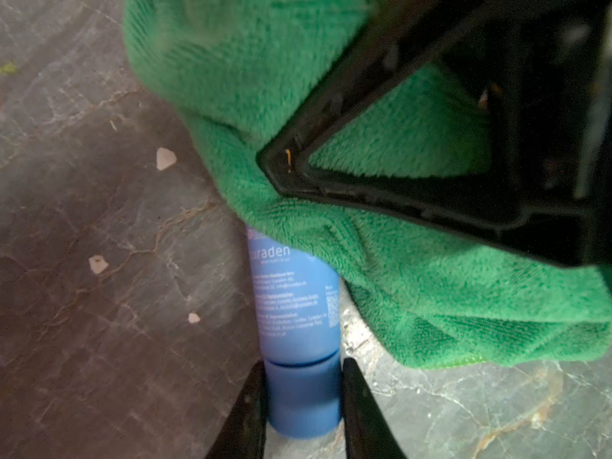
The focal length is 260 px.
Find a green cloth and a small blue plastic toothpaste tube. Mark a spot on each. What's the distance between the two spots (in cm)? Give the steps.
Green cloth: pixel (455, 301), depth ≈ 8.0 cm
Small blue plastic toothpaste tube: pixel (295, 281), depth ≈ 8.3 cm
Difference in the image plane ≈ 5.1 cm
Depth difference = 8.3 − 8.0 = 0.3 cm
Distance = √(difference in the image plane² + depth difference²) = √(5.1² + 0.3²) = 5.1 cm
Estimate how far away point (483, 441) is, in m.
0.12
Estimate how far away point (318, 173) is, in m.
0.07
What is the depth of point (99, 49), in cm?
10.8
